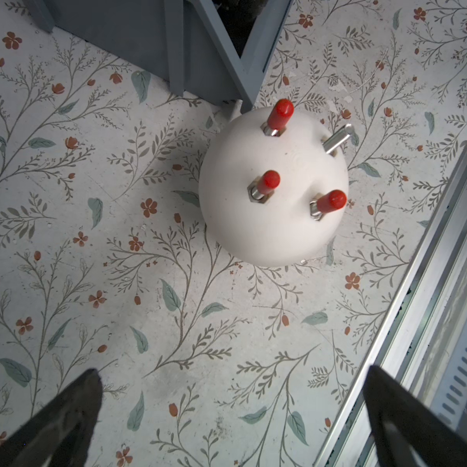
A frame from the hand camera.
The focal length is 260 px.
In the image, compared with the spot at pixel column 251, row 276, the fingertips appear lower.
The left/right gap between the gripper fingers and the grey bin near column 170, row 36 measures 4.5 centimeters to the left.
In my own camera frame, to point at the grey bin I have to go up.
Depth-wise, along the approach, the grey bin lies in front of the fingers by 18.3 centimeters.
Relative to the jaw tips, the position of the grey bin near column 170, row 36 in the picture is higher.
